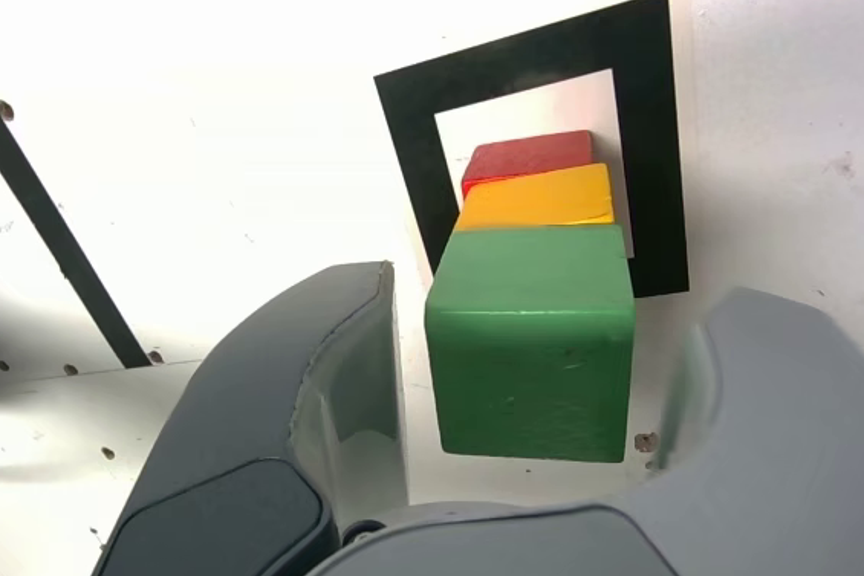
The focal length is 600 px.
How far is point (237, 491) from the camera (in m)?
0.071
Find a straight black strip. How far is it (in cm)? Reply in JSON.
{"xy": [49, 216], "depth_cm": 28.8}
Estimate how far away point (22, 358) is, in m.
0.352
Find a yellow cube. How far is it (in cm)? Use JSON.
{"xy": [537, 197], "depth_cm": 16.2}
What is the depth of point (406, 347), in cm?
27.7
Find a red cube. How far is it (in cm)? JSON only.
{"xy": [531, 159], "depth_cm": 19.1}
